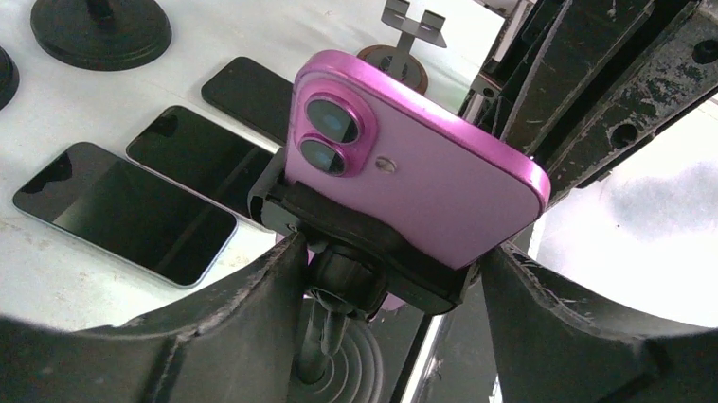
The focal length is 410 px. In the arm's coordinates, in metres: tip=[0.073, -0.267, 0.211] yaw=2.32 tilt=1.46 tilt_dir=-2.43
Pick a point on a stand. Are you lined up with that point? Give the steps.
Stand: pixel (98, 21)
Where the gripper would land, going straight down: (316, 350)
Gap right in the picture ~ -0.245 m
Gap up in the picture ~ 0.281 m
Picture right, in the arm's axes = (cos(yaw), sin(yaw)) = (cos(2.32), sin(2.32)) = (-0.681, 0.732)
Picture up, in the arm's axes = (-sin(yaw), cos(yaw)) = (-0.732, -0.681)
Move = gap right * picture right + gap up * picture up = -0.245 * (-0.681, 0.732) + 0.281 * (-0.732, -0.681) = (-0.039, -0.371) m
Goal = tip + move = (0.073, -0.267) + (-0.039, -0.371) = (0.034, -0.638) m
Distance to move = sqrt((-0.039)**2 + (-0.371)**2) = 0.373 m
Lined up (within 0.02 m)? 0.373 >= 0.02, so no
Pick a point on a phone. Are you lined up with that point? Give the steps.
Phone: pixel (95, 196)
Where the gripper would land, going straight down: (316, 350)
Gap right in the picture ~ -0.185 m
Gap up in the picture ~ 0.101 m
Picture right, in the arm's axes = (cos(yaw), sin(yaw)) = (cos(2.32), sin(2.32)) = (-0.681, 0.732)
Picture up, in the arm's axes = (-sin(yaw), cos(yaw)) = (-0.732, -0.681)
Move = gap right * picture right + gap up * picture up = -0.185 * (-0.681, 0.732) + 0.101 * (-0.732, -0.681) = (0.052, -0.204) m
Goal = tip + move = (0.073, -0.267) + (0.052, -0.204) = (0.125, -0.471) m
Distance to move = sqrt(0.052**2 + (-0.204)**2) = 0.211 m
Lined up (within 0.02 m)? 0.211 >= 0.02, so no
